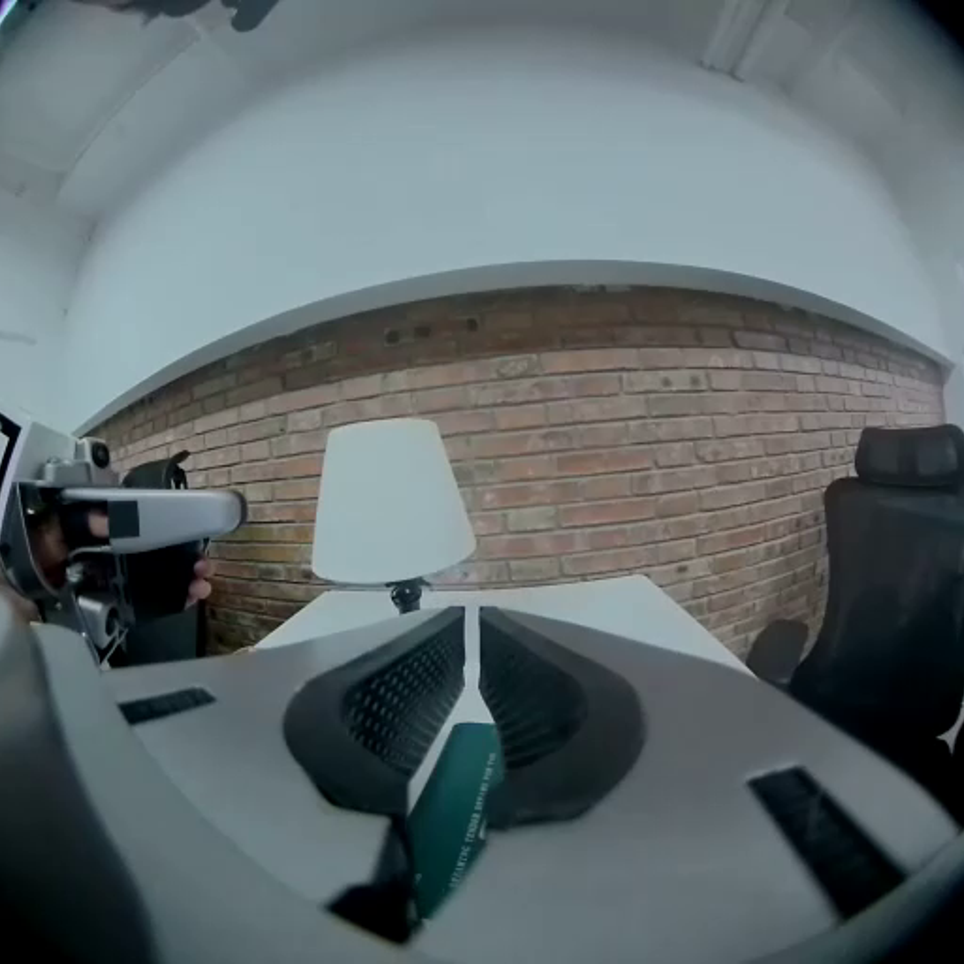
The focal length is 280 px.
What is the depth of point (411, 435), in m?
0.306
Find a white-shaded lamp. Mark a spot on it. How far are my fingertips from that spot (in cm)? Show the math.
Where the fingertips would meet: pixel (452, 610), depth ~ 10.7 cm
White-shaded lamp: pixel (394, 524), depth ~ 28.3 cm
Forward = object depth - fingertip depth = 28.3 - 10.7 = 17.6 cm
Right of the fingertips ~ -7.1 cm
Down from the fingertips ~ -0.3 cm
Straight-line distance = sqrt(forward**2 + right**2 + down**2) = sqrt(17.6**2 + (-7.1)**2 + (-0.3)**2) = 19.0 cm
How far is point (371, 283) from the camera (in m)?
0.485
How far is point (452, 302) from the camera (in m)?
0.608
